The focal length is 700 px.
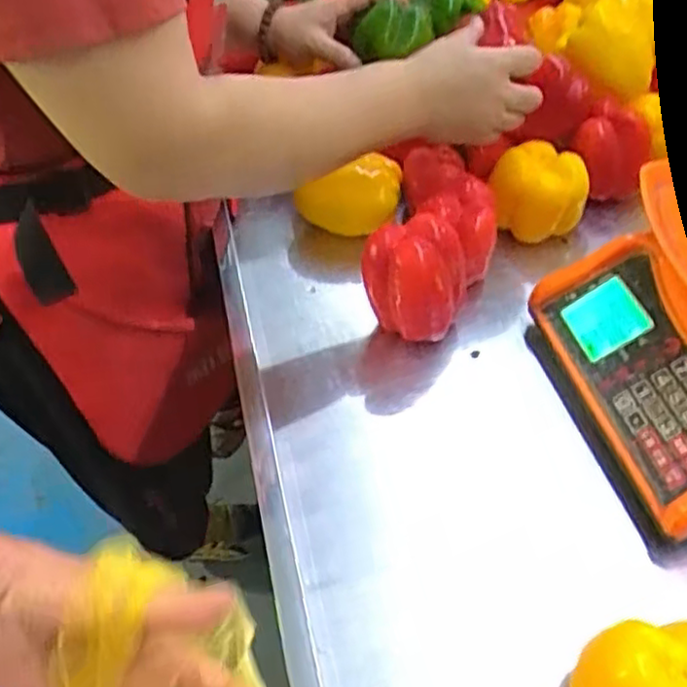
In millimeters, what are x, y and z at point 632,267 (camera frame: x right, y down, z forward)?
(236, -62, 570)

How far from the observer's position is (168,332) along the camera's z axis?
2.221 ft

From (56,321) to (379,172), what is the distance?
325 millimetres

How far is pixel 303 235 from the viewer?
72.8 centimetres

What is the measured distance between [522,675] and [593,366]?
352 mm

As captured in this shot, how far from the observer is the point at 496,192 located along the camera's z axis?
687mm

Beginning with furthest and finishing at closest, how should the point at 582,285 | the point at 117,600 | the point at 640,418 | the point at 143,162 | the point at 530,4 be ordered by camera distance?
the point at 530,4
the point at 582,285
the point at 640,418
the point at 143,162
the point at 117,600

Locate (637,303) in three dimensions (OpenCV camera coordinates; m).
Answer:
(0.232, -0.032, 0.552)

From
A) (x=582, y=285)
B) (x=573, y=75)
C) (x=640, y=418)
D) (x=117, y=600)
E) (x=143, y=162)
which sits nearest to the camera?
(x=117, y=600)

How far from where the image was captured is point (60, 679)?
343 mm

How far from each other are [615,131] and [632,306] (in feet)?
0.855

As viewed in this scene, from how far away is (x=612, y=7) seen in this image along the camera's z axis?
0.730 m

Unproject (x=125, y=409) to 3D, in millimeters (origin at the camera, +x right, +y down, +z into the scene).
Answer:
(-220, 66, 703)

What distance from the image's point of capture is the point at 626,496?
51.1cm

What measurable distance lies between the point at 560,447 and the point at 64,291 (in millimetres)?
520

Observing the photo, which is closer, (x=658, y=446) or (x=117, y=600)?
(x=117, y=600)

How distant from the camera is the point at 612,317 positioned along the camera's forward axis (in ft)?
1.837

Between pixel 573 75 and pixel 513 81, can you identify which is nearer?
pixel 513 81

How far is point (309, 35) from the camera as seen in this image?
773 millimetres

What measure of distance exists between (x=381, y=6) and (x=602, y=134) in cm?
26.7

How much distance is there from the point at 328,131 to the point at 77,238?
219 mm

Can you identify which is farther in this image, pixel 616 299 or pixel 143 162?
pixel 616 299

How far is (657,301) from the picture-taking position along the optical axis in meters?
0.544
